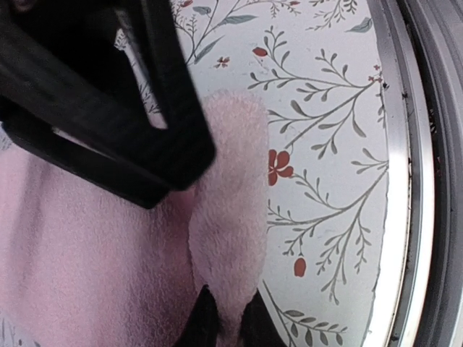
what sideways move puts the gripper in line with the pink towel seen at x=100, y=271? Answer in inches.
2.9 left
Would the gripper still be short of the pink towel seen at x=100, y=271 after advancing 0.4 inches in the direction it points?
Yep.
